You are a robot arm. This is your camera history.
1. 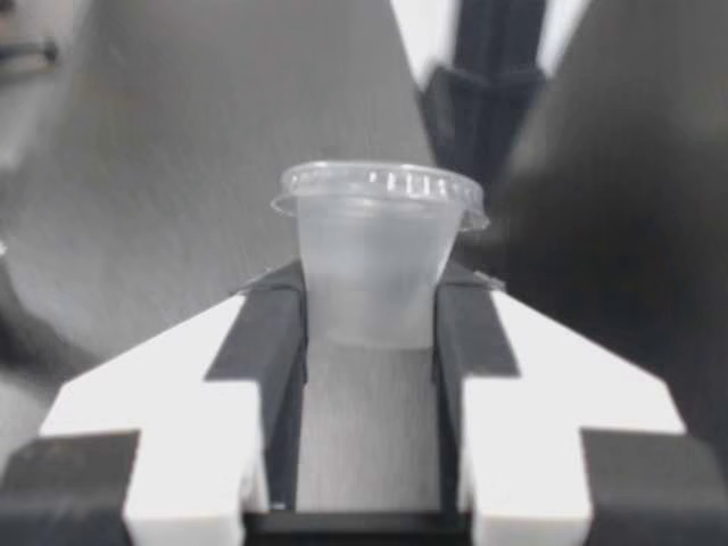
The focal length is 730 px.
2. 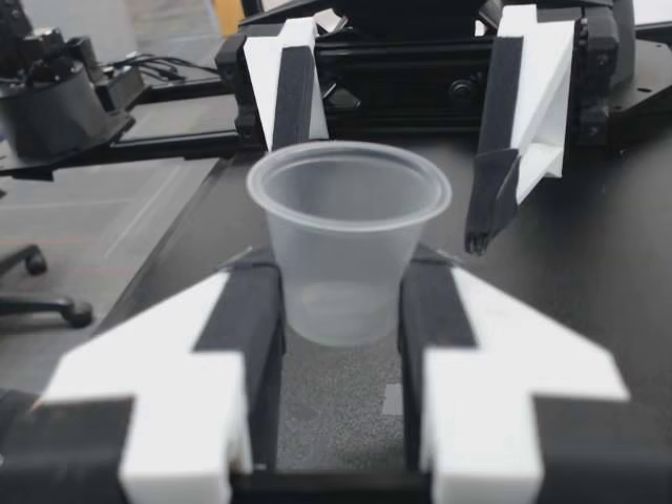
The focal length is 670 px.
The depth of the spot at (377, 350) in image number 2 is 0.375 m.
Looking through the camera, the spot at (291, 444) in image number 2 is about 0.329 m away.
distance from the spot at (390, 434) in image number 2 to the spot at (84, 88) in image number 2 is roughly 0.478 m
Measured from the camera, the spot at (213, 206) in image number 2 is 0.565 m away.
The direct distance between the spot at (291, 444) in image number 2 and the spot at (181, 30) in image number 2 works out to 3.909 m.
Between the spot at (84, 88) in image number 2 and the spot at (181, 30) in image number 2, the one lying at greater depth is the spot at (181, 30) in image number 2.
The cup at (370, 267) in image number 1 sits 0.101 m from the camera.
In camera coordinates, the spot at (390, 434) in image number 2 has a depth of 0.322 m.
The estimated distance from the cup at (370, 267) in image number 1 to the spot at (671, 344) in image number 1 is 0.152 m.
